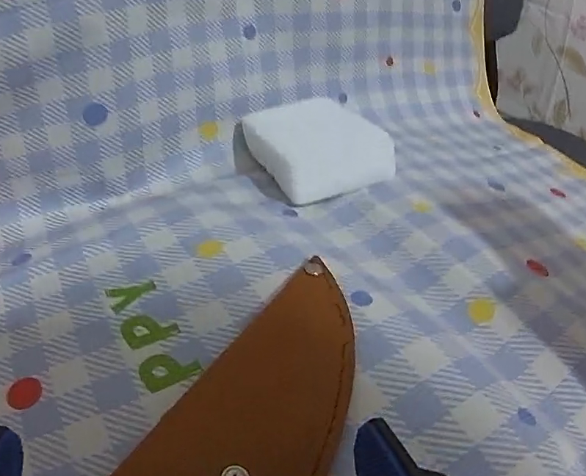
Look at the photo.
depth to the white foam block at column 318, row 150 ... 26.8 cm
depth to the brown leather sheath at column 248, row 425 ... 12.8 cm
depth to the point at column 355, row 386 ... 15.4 cm
